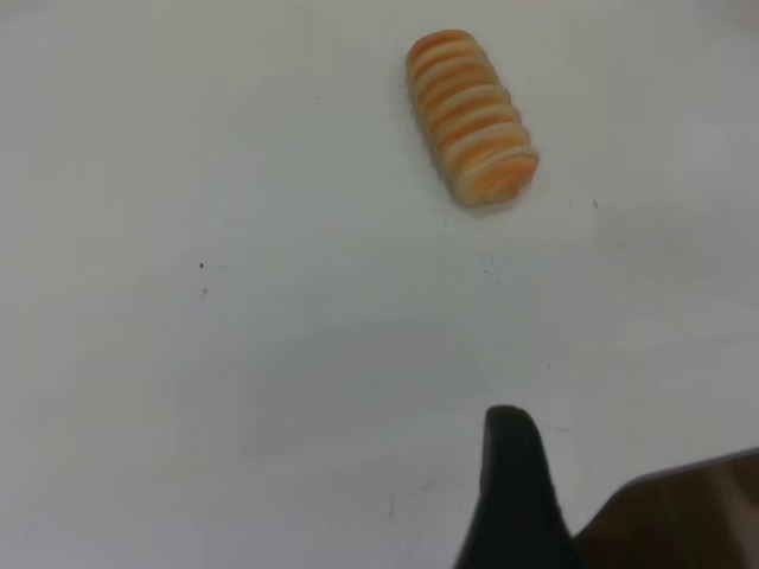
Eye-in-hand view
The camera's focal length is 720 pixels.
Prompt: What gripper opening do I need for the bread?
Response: 6.5 cm.

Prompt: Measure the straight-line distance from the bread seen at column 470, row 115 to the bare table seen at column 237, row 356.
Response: 22.2 cm.

